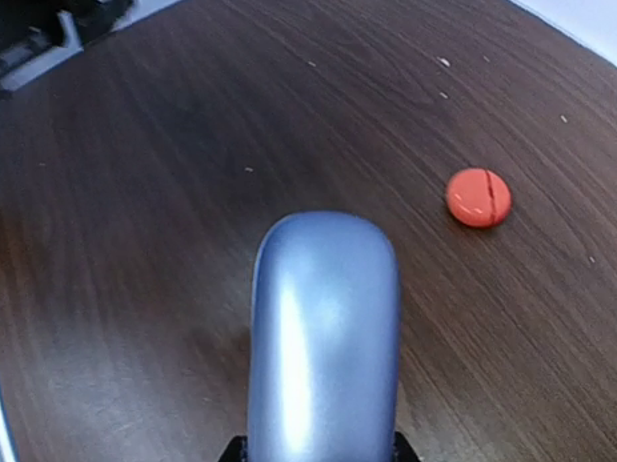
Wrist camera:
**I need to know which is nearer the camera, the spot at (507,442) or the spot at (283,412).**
the spot at (283,412)

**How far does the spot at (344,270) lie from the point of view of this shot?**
about 76 millimetres

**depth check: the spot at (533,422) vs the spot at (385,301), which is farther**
the spot at (533,422)

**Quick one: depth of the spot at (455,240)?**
about 329 millimetres

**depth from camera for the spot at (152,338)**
about 316 millimetres

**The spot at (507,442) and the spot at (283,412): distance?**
about 244 millimetres

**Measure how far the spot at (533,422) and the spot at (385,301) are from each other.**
about 247 millimetres

